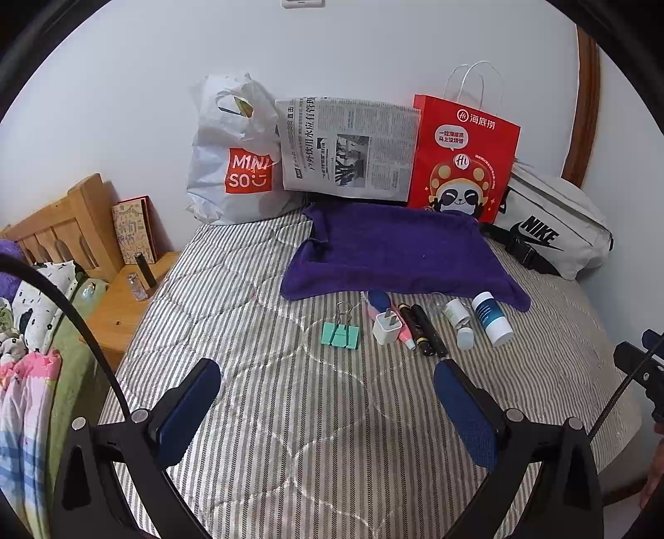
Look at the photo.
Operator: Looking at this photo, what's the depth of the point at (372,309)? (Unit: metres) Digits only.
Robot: 0.309
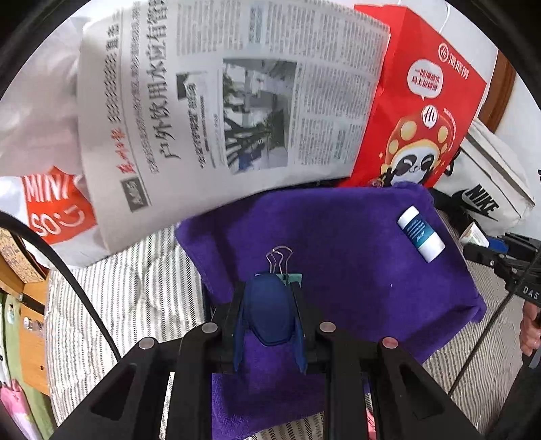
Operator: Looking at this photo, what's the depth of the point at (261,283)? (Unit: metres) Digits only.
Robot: 0.106
